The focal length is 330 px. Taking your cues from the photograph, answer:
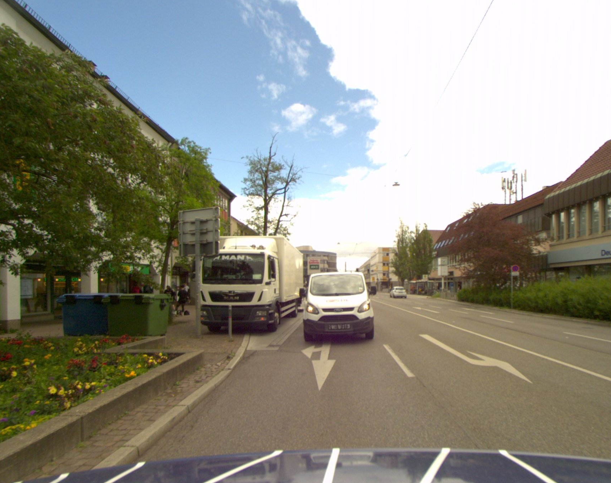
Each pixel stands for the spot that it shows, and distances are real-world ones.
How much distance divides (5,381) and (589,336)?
45.0ft

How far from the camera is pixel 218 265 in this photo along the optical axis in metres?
11.2

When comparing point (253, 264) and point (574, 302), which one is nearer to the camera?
point (253, 264)

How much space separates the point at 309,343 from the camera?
878 centimetres

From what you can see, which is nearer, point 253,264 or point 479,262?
point 253,264

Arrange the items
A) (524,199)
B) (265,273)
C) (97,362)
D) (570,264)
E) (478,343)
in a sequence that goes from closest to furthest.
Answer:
(97,362)
(478,343)
(265,273)
(570,264)
(524,199)

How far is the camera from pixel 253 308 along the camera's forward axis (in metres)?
10.0

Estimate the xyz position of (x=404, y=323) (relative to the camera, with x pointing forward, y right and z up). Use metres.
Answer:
(12.75, 4.12, -3.38)

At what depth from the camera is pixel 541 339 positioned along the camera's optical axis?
843cm

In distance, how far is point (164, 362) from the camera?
5.80 m

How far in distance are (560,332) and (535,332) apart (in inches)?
36.8

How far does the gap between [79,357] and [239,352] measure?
3178 millimetres

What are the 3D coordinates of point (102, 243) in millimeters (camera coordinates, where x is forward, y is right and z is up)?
(6266, -3592, -82)

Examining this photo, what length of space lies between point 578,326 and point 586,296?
1.40 metres

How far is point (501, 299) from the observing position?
2045 cm

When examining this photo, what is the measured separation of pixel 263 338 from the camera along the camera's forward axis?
10473 mm

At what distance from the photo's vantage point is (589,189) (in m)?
19.6

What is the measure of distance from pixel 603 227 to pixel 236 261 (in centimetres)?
2196

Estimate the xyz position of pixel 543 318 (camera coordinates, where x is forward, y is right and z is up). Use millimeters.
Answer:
(14575, 11764, -3773)

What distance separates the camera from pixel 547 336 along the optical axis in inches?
357

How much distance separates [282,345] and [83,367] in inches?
189

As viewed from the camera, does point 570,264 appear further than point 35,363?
Yes

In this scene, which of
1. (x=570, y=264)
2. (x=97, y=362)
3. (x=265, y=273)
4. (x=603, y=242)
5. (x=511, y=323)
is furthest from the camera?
(x=570, y=264)
